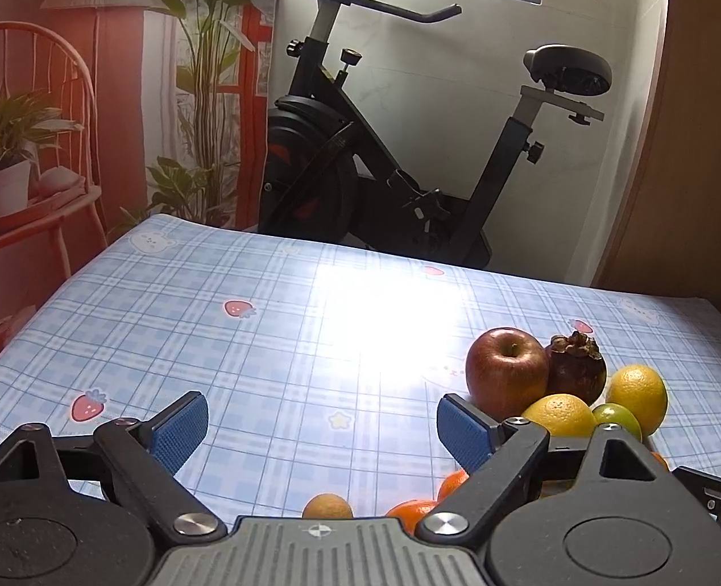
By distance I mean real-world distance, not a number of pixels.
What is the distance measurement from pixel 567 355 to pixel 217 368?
10.20 inches

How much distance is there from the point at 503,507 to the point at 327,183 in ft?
3.761

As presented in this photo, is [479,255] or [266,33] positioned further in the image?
[479,255]

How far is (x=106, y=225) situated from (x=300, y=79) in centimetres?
65.2

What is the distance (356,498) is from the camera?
0.226 m

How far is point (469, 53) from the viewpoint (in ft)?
3.560

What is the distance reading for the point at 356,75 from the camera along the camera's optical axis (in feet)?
4.134

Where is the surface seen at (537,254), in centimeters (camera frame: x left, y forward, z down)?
(-56.2, 126.9, -12.3)

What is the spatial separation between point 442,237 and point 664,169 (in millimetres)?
614

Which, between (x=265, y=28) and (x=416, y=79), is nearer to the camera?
(x=265, y=28)

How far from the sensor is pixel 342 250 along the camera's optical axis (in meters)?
0.488

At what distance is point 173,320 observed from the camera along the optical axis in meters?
0.336

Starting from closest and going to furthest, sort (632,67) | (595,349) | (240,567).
(240,567), (595,349), (632,67)

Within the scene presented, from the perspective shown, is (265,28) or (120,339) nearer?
(120,339)

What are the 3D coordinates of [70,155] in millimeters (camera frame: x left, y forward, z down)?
(511, 604, -251)

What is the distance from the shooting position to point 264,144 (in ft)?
3.509

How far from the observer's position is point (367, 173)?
1.154 metres

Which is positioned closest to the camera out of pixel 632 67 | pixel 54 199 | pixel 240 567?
pixel 240 567

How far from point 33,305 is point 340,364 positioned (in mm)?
664

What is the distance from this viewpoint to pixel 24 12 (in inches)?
15.50

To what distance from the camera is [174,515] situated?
2.33 inches

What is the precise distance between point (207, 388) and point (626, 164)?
0.839 m

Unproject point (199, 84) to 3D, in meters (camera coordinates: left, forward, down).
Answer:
(0.344, 0.811, -0.463)
